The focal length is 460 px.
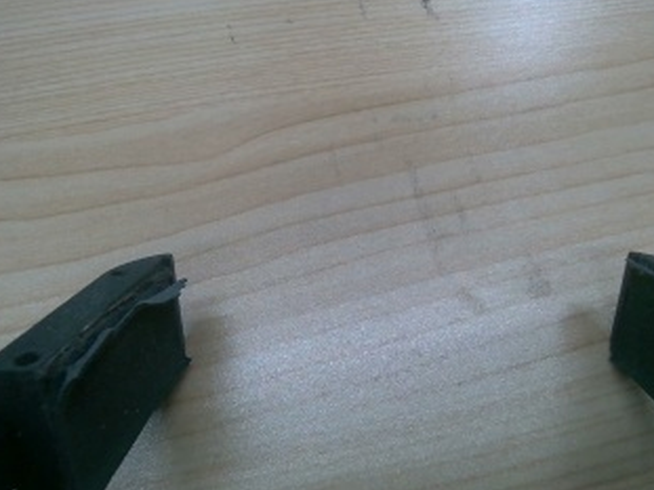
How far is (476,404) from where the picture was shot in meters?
0.094

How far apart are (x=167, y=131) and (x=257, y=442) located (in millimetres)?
86

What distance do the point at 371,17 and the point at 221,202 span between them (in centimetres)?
8.0

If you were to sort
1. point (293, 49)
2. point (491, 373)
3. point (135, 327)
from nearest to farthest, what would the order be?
point (135, 327)
point (491, 373)
point (293, 49)

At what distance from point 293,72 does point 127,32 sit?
5.7 cm

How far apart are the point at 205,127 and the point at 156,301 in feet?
0.223

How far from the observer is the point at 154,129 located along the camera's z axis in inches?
5.10

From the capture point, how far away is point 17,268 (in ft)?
0.369

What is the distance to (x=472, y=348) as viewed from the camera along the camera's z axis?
0.099m

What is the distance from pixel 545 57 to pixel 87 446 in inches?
5.84

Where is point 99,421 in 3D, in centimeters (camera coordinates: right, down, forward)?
(-3.2, 2.5, 6.5)

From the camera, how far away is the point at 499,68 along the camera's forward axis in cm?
13.4

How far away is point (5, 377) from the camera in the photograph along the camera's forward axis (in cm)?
5.5

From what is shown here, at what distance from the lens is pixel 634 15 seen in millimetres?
141

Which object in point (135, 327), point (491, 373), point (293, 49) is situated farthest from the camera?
point (293, 49)

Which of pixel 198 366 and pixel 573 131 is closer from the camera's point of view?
pixel 198 366

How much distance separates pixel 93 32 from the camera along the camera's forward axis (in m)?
0.148

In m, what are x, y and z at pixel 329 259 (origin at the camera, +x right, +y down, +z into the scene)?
(0.001, 0.004, 0.110)

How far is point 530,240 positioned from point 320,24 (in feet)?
0.308

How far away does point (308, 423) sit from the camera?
0.094 meters

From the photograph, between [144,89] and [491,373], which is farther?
[144,89]

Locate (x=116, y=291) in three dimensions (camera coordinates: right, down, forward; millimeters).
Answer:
(-32, 7, 72)

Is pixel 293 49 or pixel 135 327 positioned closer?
pixel 135 327
